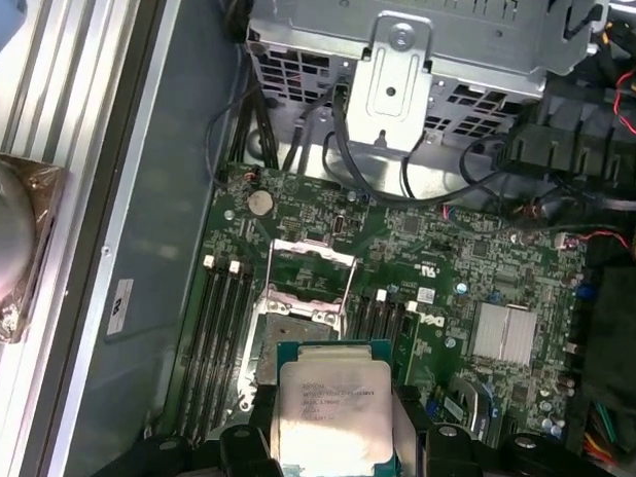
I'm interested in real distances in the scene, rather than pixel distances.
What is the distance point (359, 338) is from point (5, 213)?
0.983ft

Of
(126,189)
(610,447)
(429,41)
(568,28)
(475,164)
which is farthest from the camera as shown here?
(475,164)

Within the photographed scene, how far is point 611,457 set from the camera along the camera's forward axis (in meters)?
0.279

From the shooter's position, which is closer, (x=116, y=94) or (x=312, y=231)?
(x=116, y=94)

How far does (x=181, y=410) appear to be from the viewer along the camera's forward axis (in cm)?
31.8

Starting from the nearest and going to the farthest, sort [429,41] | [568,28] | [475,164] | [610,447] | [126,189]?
[126,189] → [568,28] → [429,41] → [610,447] → [475,164]

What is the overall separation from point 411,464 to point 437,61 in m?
0.234

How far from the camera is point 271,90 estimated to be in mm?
336

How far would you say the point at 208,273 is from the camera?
325 millimetres

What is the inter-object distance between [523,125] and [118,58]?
343mm

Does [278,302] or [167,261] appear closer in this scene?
[167,261]

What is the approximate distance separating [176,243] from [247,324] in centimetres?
8.9

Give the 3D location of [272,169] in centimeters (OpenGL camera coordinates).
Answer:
(-3.8, 5.7, -33.6)

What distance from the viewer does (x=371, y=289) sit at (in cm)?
30.9

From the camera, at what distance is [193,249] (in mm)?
323

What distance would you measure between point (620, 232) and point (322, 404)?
10.42 inches

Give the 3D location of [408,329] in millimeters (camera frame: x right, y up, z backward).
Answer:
(66, -67, -300)

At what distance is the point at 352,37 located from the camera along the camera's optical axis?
26.0 centimetres

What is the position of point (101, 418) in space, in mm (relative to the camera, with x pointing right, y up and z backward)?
(-123, -102, -227)

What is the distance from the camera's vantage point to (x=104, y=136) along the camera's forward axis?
18.5 centimetres

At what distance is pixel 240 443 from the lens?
104 millimetres

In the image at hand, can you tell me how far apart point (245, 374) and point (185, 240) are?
115 millimetres
